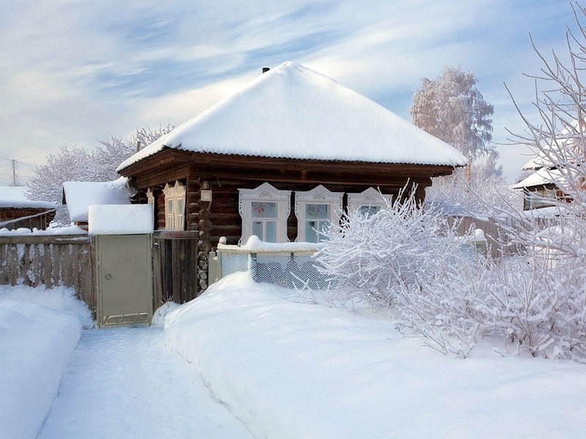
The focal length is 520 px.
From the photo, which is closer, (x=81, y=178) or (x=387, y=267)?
(x=387, y=267)

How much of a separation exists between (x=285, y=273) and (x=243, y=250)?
0.77m

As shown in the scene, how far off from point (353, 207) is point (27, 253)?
23.4 feet

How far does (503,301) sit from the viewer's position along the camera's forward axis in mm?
3884

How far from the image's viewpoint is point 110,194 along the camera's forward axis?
58.7ft

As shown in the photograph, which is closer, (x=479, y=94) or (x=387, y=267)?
(x=387, y=267)

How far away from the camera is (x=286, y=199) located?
11961 millimetres

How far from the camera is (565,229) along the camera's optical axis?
4478 millimetres

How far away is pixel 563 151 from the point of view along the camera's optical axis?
4271mm

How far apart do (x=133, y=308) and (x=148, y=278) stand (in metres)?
0.58

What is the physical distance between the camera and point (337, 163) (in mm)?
11704

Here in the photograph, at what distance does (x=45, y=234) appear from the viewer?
348 inches

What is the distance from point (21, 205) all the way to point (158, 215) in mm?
8297

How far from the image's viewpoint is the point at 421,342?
14.3 ft

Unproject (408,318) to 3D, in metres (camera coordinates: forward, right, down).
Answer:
(4.59, 1.02, 0.87)

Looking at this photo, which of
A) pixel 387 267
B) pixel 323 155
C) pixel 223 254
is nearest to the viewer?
pixel 387 267

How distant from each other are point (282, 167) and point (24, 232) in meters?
5.32

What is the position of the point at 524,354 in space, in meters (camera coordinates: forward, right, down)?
(3.90, 1.74, 1.01)

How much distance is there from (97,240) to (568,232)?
23.9ft

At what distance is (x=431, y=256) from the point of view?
21.2 ft

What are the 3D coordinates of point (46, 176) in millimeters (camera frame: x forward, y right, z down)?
(35957, -17060, -2996)

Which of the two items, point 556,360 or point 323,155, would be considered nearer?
point 556,360

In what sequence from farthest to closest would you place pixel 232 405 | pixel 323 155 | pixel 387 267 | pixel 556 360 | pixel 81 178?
pixel 81 178 > pixel 323 155 > pixel 387 267 > pixel 232 405 > pixel 556 360
